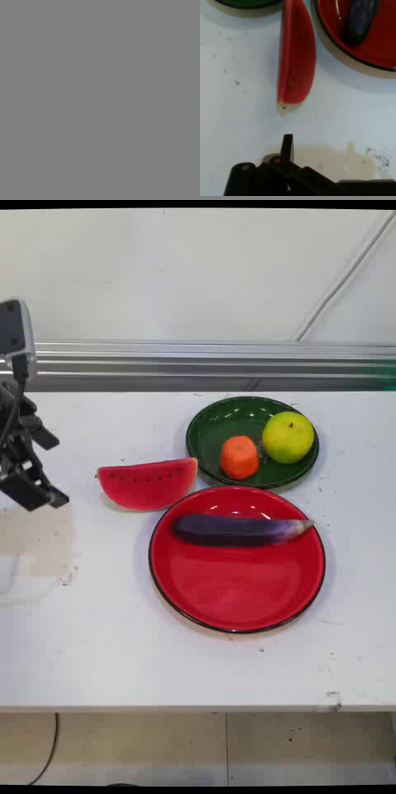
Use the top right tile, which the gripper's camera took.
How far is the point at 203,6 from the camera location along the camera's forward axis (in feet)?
1.395

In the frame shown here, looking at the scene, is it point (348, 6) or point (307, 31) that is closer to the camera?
point (307, 31)

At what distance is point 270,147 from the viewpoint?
36.7 centimetres

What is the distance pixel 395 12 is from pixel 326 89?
0.153 meters

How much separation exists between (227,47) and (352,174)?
273mm

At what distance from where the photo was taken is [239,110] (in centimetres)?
38.5

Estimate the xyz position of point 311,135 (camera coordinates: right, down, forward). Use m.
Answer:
(0.019, 0.055, 0.360)

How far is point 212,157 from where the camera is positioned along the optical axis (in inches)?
14.95

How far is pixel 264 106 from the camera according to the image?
37.9 centimetres

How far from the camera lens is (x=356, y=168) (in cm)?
34.2

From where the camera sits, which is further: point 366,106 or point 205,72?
point 205,72

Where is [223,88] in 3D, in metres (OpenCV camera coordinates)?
(-0.117, -0.015, 0.395)

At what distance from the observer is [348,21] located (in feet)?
1.139

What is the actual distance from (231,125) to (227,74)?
0.081 meters

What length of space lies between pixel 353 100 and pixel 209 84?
229mm

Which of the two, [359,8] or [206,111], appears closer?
[359,8]

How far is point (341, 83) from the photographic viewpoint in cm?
36.3

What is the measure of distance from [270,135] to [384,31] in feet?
0.750

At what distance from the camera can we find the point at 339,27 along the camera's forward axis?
37.0cm

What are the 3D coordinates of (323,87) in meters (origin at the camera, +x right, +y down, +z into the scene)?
(0.038, -0.015, 0.367)

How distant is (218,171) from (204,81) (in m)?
0.144
